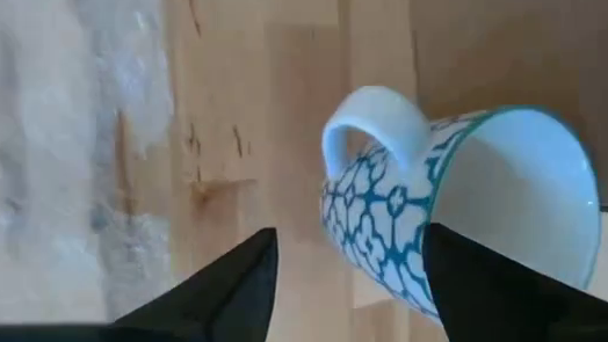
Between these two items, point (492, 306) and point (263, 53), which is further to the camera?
point (263, 53)

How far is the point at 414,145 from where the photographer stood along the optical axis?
119 millimetres

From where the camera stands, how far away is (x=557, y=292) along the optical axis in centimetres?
6.4

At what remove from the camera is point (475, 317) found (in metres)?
0.074

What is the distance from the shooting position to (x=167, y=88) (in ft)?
0.585

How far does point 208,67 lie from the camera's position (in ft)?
0.608

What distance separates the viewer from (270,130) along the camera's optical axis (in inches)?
7.68

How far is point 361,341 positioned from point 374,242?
10.9 centimetres

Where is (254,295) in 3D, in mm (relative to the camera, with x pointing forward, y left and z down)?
(78, 10, 26)

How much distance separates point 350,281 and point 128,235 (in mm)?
116

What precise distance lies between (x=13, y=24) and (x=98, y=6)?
1.28 inches

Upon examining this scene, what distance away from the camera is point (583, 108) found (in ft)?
0.450

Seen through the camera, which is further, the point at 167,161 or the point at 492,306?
the point at 167,161

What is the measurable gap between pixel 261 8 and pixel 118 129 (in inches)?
3.62

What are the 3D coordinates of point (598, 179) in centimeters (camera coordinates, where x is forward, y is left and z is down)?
(13.5, -11.0, 0.3)

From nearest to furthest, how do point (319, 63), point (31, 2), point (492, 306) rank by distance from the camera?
point (492, 306) < point (31, 2) < point (319, 63)

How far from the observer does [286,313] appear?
19.4 cm

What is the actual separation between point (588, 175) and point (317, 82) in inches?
5.14

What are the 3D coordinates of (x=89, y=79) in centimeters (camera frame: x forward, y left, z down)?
(16.7, 9.2, -4.0)

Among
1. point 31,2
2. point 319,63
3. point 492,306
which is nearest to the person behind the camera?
point 492,306

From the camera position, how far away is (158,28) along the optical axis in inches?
7.02

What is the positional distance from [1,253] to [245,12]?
0.494 feet

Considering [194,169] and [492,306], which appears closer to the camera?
[492,306]
